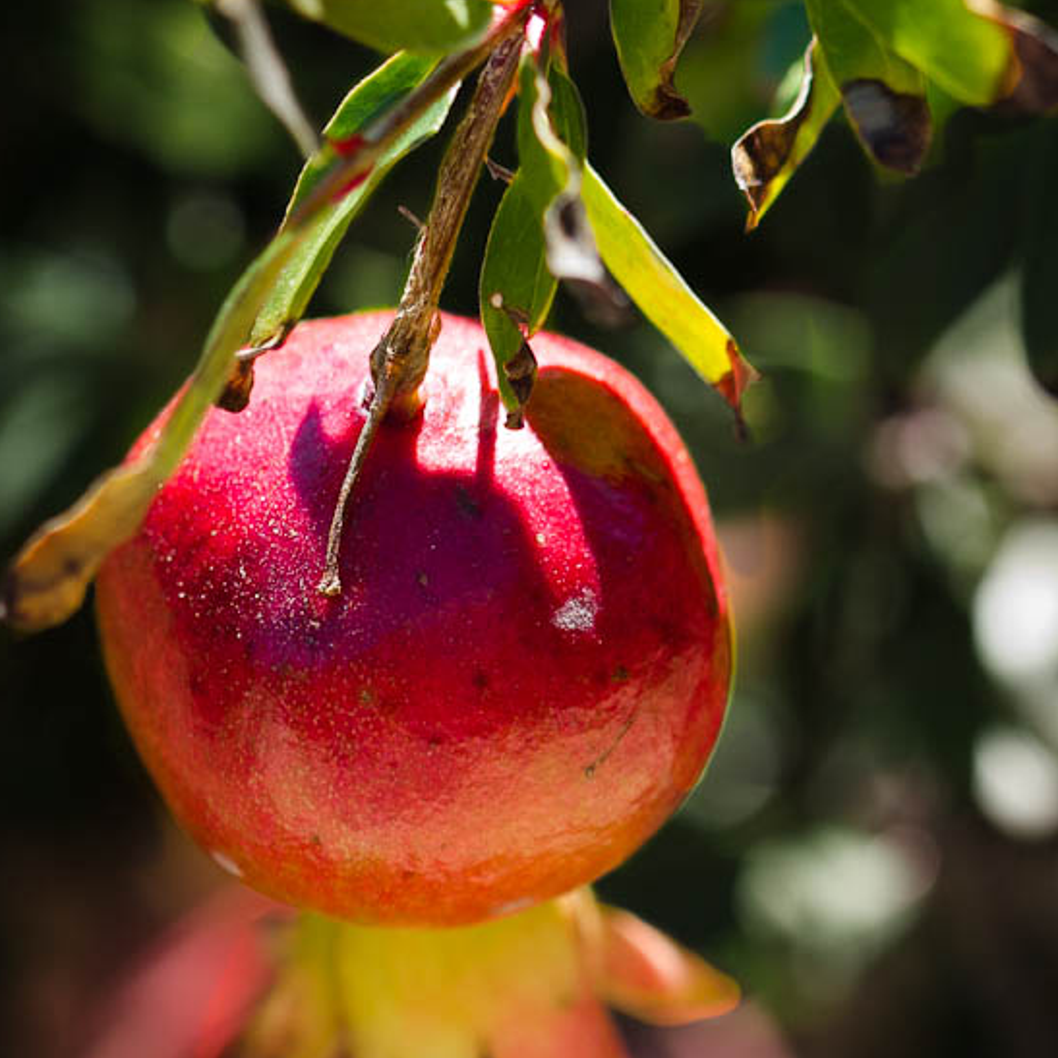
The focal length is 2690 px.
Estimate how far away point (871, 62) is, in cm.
29.3
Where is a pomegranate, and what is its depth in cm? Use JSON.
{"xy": [428, 639], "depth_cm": 29.7}
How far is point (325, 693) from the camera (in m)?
0.298
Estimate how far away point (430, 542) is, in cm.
29.8
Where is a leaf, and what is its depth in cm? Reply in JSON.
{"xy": [219, 358], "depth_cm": 26.5}
